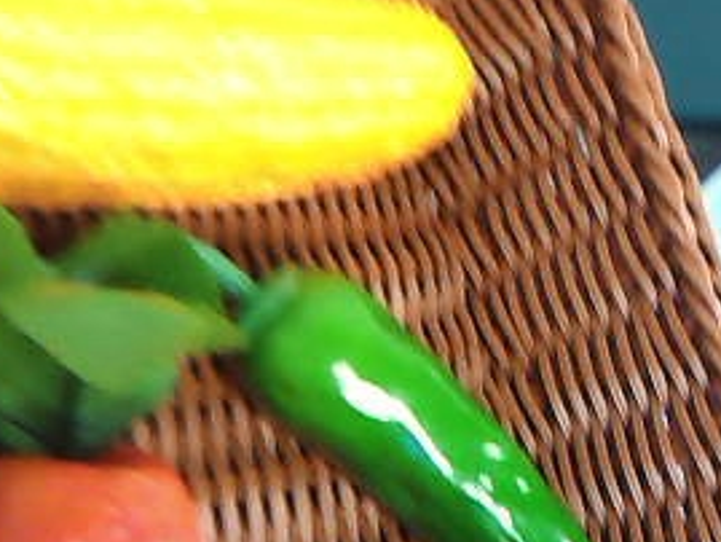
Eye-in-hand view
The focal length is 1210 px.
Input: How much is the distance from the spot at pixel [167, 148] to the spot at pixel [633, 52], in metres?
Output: 0.114 metres
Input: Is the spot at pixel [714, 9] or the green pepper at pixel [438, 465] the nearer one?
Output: the green pepper at pixel [438, 465]
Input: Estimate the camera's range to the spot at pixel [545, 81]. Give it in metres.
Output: 0.291 metres
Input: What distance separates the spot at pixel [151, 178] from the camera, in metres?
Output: 0.231 metres
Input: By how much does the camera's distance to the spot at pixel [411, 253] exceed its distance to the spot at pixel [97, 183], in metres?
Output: 0.071 metres
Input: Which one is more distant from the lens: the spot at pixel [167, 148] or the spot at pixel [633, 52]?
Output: the spot at pixel [633, 52]
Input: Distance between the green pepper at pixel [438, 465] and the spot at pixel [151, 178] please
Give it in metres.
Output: 0.077 metres
